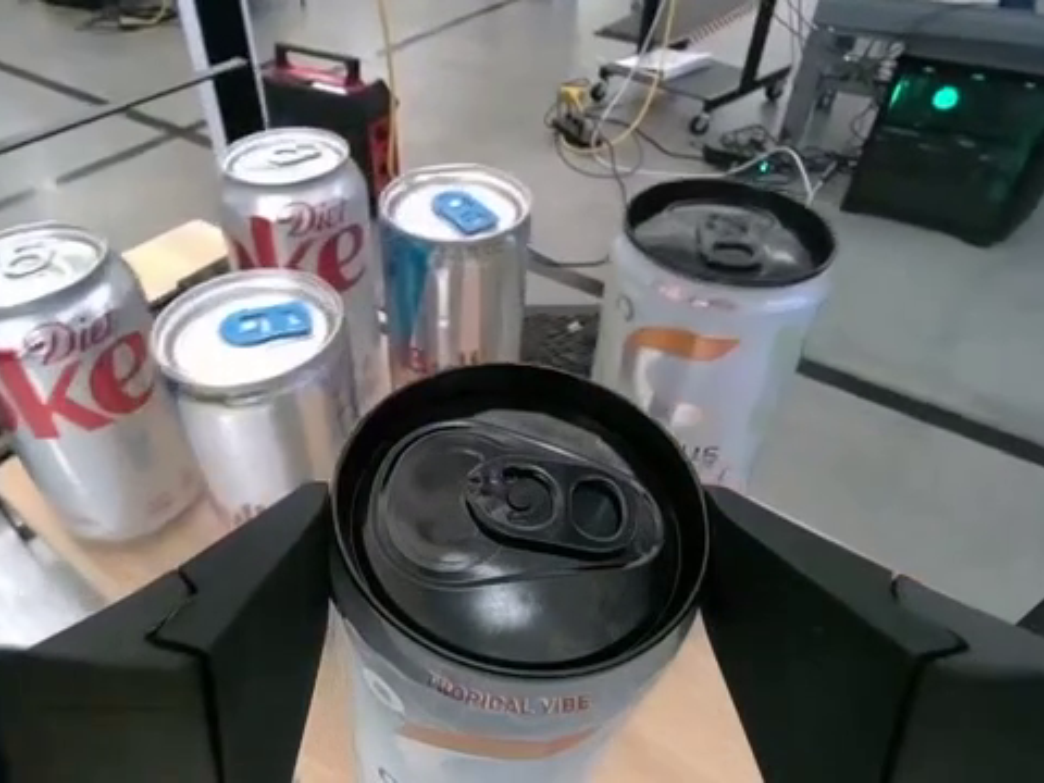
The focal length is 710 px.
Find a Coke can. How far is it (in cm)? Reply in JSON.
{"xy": [44, 318], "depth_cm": 23.2}
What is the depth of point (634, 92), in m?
3.198
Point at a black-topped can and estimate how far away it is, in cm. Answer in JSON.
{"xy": [523, 542], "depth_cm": 10.1}
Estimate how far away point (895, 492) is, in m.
1.521
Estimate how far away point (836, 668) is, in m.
0.071
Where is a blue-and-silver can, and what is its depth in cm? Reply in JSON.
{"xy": [451, 207], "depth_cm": 24.6}
